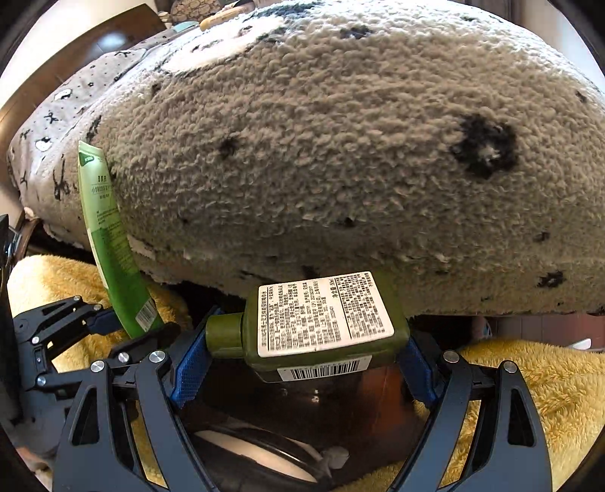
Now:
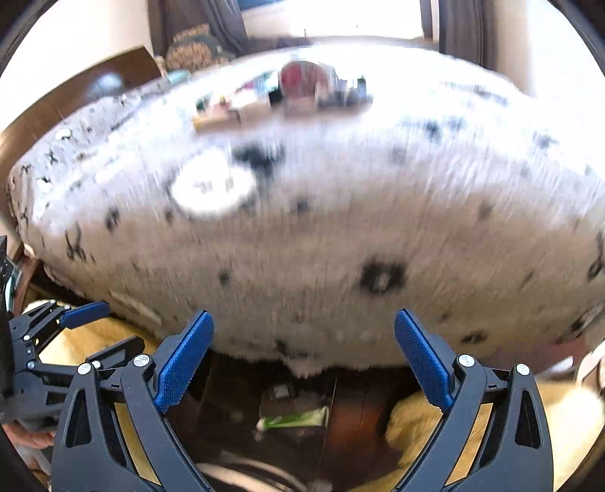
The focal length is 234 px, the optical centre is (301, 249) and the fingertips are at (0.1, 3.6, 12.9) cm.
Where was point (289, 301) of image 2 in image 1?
[339, 181]
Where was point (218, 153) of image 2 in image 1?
[230, 23]
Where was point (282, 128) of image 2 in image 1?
out of view
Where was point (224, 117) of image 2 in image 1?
[237, 11]
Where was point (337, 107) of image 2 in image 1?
out of view
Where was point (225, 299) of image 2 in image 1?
[229, 187]
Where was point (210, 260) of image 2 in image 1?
[207, 126]
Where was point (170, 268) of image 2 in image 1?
[150, 159]
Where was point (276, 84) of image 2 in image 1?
out of view
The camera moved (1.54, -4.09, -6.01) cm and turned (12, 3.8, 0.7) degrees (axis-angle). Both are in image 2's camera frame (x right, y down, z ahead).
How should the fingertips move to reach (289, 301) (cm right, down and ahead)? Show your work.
Same point in image 1: (339, 181)
Lens distortion: small
Without the rotation = (339, 181) rotated by (-12, -3.8, -0.7) degrees = (322, 232)
Disparity in y = 232 - 301 = -69 px
Pixels from centre = 232 - 249 = -17 px
Depth = (focal length × move down - pixels from centre × move ahead) / disparity = (234 × (-4.09) - (-17) × (-6.01)) / (-69) = (-957.06 - 102.17) / (-69) = -1059.23 / (-69) = 15.4 cm
Right of the camera = (x - centre x) × depth / focal length = (289 - 301) × 15.4 / 234 = -0.8 cm
Down from the camera = (y - centre y) × depth / focal length = (301 - 249) × 15.4 / 234 = 3.4 cm
From the fingertips = (right, down, depth) - fingertips = (-0.8, 3.4, 15.4) - (0.1, 3.6, 12.9) = (-0.9, -0.2, 2.5) cm
Would the fingertips close on that exact spot? no
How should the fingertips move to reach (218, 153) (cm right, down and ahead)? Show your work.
Same point in image 1: (230, 23)
Lens distortion: too large to triangulate
Estimated depth ≈ 17.1 cm
Right of the camera ≈ -6.8 cm
Down from the camera ≈ -7.8 cm
From the fingertips = (right, down, depth) - fingertips = (-6.8, -7.8, 17.1) - (0.1, 3.6, 12.9) = (-6.9, -11.4, 4.2) cm
Would the fingertips close on that exact spot? no
